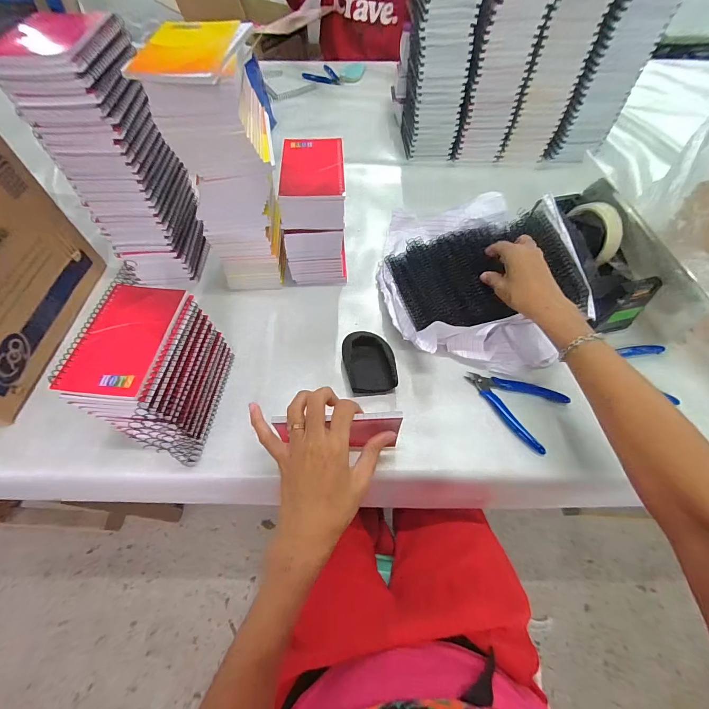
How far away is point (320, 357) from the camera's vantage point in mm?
462

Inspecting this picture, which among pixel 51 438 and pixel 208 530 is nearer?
pixel 51 438

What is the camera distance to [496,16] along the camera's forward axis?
526mm

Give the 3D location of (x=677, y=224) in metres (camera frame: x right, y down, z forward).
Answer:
(0.396, -0.160, 0.417)

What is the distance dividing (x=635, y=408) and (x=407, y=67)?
74.7 centimetres

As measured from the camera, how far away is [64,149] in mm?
381

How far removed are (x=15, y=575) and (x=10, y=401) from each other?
2.897 ft

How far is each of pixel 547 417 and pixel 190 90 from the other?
50.2 centimetres

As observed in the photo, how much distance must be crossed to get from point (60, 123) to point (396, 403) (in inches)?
19.01

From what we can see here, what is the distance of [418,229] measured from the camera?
54.6 cm

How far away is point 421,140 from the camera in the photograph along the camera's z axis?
67.6cm

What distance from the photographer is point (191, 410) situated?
36.8 centimetres

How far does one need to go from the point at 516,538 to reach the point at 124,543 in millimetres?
1150

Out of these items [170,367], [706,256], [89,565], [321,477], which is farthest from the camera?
[89,565]

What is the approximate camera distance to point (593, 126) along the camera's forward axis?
644 millimetres

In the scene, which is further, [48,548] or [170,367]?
[48,548]

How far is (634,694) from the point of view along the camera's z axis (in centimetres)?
79.4

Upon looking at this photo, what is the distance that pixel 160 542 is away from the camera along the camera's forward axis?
3.249ft

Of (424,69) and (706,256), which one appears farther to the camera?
(424,69)

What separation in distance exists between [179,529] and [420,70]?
126.5 centimetres

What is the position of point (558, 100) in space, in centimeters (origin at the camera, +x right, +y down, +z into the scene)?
(37.0, -46.0, 61.8)

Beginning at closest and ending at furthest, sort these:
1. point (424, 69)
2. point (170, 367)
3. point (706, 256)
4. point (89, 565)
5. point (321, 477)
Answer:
1. point (321, 477)
2. point (170, 367)
3. point (706, 256)
4. point (424, 69)
5. point (89, 565)

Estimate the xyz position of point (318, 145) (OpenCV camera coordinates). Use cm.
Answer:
(-4.8, -27.8, 45.3)
